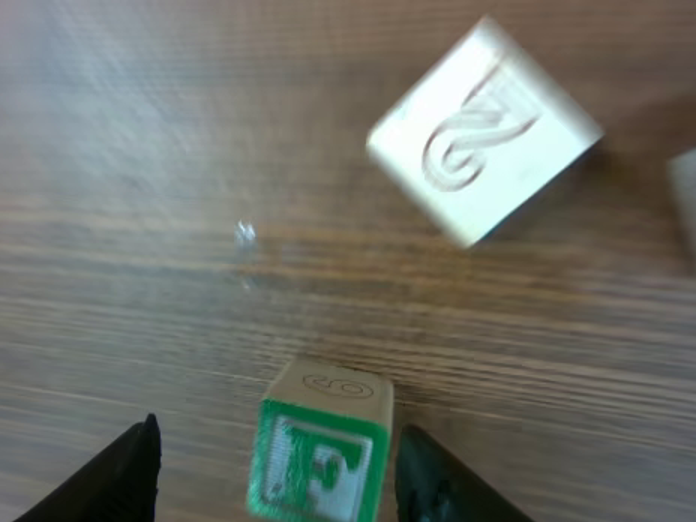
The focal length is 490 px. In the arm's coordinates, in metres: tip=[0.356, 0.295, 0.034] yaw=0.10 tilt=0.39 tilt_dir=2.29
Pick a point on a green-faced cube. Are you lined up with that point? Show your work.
Green-faced cube: at (320, 456)
Spot straight below the gripper: (292, 416)
Error right in the image ≈ 0.006 m
Error up in the image ≈ -0.009 m
Image right, in the arm's axes = (cos(yaw), sin(yaw)) = (cos(0.10), sin(0.10)) = (0.995, 0.100)
Image up, in the arm's axes = (-sin(yaw), cos(yaw)) = (-0.100, 0.995)
Move = error right · image right + error up · image up = 0.006 · (0.995, 0.100) + (-0.009) · (-0.100, 0.995) = (0.007, -0.008) m
Target = tip + move = (0.356, 0.295) + (0.007, -0.008) = (0.363, 0.287) m
Length of the move = √(0.007² + (-0.008)²) = 0.011 m
Lined up (within 0.02 m)? 0.011 < 0.02, so yes
